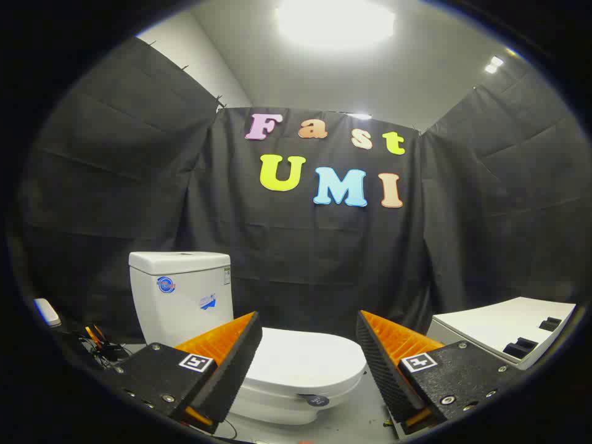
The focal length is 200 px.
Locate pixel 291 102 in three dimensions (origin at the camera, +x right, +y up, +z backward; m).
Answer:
(-0.140, 2.427, -2.978)

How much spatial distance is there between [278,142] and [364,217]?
2.899ft

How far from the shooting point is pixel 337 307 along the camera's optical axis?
41.09 inches

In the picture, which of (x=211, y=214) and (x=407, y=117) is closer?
(x=211, y=214)

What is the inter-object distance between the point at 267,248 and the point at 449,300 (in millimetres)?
1040

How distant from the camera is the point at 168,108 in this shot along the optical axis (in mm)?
990

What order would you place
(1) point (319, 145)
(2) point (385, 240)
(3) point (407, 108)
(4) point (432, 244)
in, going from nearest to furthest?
(4) point (432, 244)
(2) point (385, 240)
(1) point (319, 145)
(3) point (407, 108)

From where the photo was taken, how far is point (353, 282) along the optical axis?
3.572 feet

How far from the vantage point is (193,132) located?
4.167 ft

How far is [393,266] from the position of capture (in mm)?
1115

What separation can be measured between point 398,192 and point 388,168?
9.03 inches

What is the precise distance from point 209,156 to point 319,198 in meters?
0.863

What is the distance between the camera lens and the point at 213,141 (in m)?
1.342

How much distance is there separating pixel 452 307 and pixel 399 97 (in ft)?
10.302

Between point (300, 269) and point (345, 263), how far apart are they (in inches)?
10.26

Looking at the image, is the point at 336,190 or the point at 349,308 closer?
the point at 349,308

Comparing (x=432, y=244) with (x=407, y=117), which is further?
(x=407, y=117)

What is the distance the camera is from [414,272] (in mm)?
1043

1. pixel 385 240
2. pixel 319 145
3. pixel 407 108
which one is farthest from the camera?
pixel 407 108

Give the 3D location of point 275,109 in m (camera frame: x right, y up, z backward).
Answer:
(-0.208, 1.142, -1.527)

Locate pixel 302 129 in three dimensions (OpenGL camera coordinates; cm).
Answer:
(3.6, 85.1, -147.2)

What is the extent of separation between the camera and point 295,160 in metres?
1.352

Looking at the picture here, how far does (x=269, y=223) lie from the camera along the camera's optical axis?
119.3 cm
